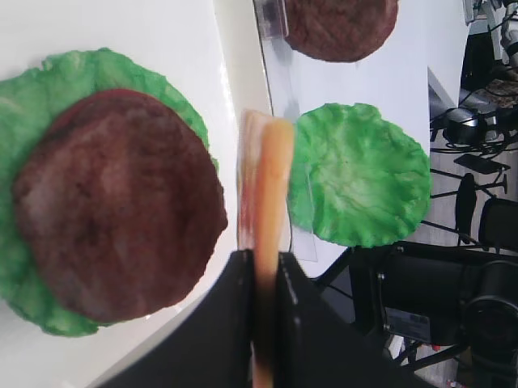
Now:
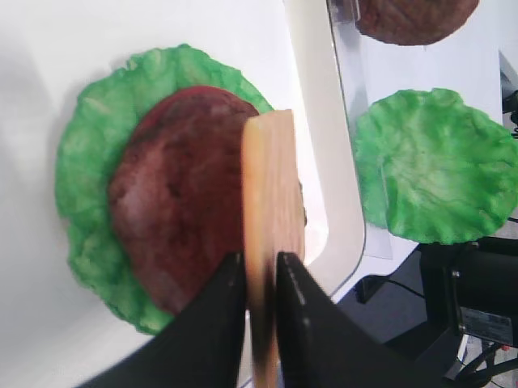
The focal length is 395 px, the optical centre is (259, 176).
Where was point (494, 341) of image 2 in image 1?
[414, 339]
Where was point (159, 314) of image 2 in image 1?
[68, 315]
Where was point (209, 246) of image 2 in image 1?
[121, 247]
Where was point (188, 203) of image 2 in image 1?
[99, 203]
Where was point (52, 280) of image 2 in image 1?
out of view
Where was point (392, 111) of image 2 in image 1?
[319, 123]
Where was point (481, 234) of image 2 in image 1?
[397, 238]
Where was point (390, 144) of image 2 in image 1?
[317, 153]
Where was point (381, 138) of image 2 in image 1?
[310, 148]
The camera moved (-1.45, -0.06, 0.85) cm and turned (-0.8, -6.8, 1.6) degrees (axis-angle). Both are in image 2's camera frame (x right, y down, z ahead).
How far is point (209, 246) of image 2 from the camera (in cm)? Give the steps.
Match in image 1: (121, 247)
Lens distortion: small
With the camera's turn undone = (121, 247) rotated by (0.8, 6.8, -1.6) degrees = (174, 242)
Disparity in x = 174 − 209 = -35 px
Pixels from centre = 174 − 259 = -85 px
Depth = (focal length × move right − pixels from centre × move ahead) / disparity = (395 × (-1.45) − (-85) × 0.85) / (-35) = (-572.75 − (-72.25)) / (-35) = -500.5 / (-35) = 14.3 cm
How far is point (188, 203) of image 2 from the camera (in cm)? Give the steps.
Match in image 1: (99, 203)
Lens distortion: small
With the camera's turn undone = (99, 203) rotated by (0.8, 6.8, -1.6) degrees = (152, 200)
Disparity in x = 152 − 188 = -36 px
Pixels from centre = 152 − 259 = -107 px
Depth = (focal length × move right − pixels from centre × move ahead) / disparity = (395 × (-1.45) − (-107) × 0.85) / (-36) = (-572.75 − (-90.95)) / (-36) = -481.8 / (-36) = 13.4 cm
